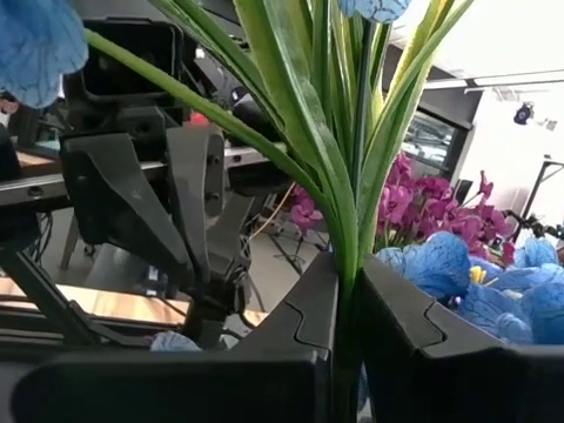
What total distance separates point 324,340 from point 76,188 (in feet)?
0.53

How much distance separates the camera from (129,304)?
1.977ft

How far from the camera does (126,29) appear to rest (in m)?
0.18

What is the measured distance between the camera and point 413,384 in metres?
0.06

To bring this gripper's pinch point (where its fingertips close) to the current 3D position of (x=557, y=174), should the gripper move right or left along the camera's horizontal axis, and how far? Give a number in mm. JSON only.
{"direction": "right", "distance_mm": 2764}

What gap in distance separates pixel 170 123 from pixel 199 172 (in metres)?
0.04

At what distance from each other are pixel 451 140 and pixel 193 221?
572.8 cm

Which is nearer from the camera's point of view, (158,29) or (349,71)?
(349,71)

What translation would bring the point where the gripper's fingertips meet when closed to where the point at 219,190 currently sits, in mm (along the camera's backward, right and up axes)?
(-100, -53, 28)

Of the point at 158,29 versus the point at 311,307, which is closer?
the point at 311,307

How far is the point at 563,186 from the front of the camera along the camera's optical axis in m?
3.63

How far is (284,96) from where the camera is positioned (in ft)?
0.30

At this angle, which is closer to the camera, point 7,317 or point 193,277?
point 193,277

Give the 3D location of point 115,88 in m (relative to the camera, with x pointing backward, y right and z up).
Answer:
(-0.202, -0.084, 0.063)

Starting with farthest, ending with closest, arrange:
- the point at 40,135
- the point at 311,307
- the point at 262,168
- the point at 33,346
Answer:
1. the point at 40,135
2. the point at 33,346
3. the point at 262,168
4. the point at 311,307

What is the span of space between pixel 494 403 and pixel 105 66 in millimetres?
214

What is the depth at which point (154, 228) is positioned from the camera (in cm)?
16.6

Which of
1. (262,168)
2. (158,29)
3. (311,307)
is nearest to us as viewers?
(311,307)

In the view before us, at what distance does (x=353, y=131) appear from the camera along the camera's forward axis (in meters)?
0.10

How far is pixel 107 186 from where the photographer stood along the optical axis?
6.93 inches

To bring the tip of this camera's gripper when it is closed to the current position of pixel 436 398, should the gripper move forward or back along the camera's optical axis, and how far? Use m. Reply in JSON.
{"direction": "back", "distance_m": 0.058}

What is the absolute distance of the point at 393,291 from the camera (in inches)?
3.02

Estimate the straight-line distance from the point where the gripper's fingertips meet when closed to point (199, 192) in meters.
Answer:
0.10

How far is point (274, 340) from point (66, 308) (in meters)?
0.47

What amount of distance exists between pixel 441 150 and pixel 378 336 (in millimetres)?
5751

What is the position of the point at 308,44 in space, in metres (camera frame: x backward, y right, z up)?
(-0.093, 0.007, 0.041)

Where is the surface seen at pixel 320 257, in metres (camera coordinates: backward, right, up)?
(-0.099, 0.010, -0.012)
